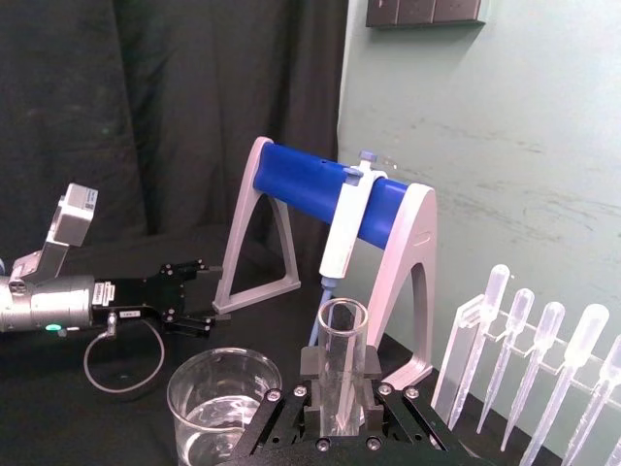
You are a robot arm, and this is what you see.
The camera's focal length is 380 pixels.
the test tube at (342, 354) depth estimate = 5.2 inches.
3D distance between the test tube at (342, 354) and the surface at (49, 150) = 30.4 inches.
sensor-to-surface at (479, 149) distance = 28.4 inches.
the surface at (575, 406) depth (from camera) = 26.5 inches.
the surface at (266, 217) camera range = 41.0 inches.
farther target (the surface at (180, 252), the surface at (58, 287)) = The surface at (180, 252).
the surface at (201, 320) distance from lens = 17.4 inches.
